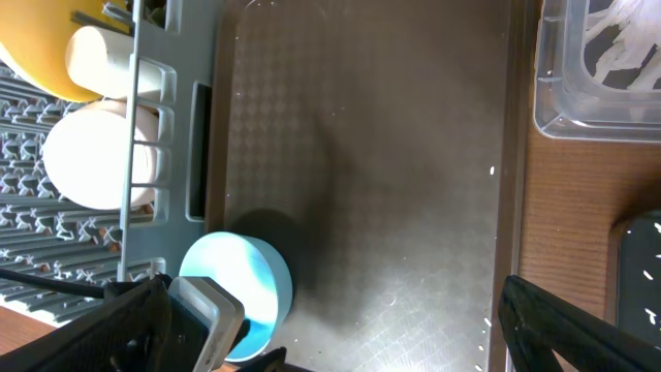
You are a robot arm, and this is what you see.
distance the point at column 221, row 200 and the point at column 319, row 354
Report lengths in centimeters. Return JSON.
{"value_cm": 18.9}

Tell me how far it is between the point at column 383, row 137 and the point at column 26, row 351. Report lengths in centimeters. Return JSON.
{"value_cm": 27.3}

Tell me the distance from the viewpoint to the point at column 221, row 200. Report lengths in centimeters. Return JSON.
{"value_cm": 37.1}

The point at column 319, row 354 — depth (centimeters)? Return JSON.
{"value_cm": 32.2}

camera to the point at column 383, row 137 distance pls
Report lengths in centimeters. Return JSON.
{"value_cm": 30.1}

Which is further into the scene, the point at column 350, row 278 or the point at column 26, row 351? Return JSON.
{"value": "point at column 350, row 278"}

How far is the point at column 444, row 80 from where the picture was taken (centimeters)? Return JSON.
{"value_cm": 28.0}

